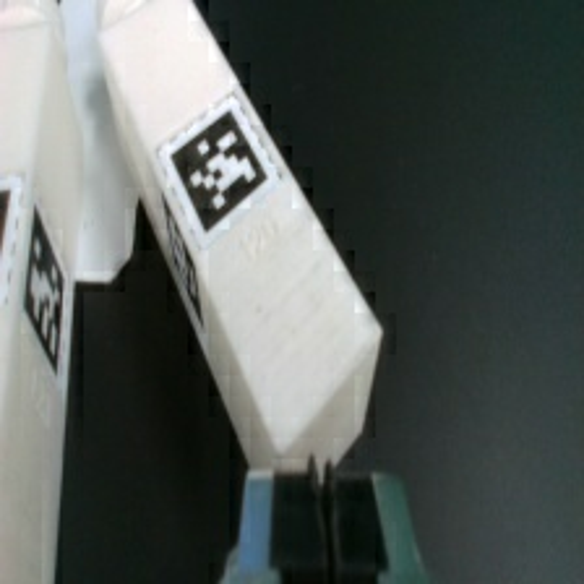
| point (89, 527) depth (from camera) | 0.110 metres. |
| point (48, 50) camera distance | 0.131 metres. |
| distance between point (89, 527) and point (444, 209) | 0.129 metres. |
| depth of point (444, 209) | 0.153 metres. |
